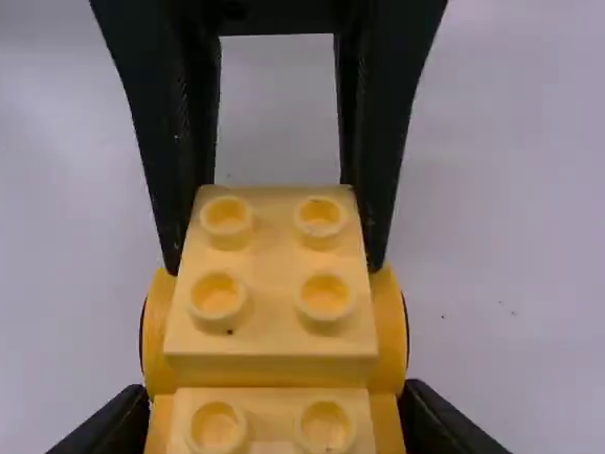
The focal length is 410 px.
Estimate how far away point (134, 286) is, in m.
0.133
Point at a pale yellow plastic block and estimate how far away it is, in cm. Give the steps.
Pixel: (249, 445)
Edges: (167, 445), (374, 445)
Span in the image = 374 − 167 = 207 px
Real span ≈ 3.1 cm
Distance = focal length × real span / span in the image = 410 × 3.1 / 207 = 6.1 cm
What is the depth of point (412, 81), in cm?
7.1
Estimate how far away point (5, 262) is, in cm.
14.2
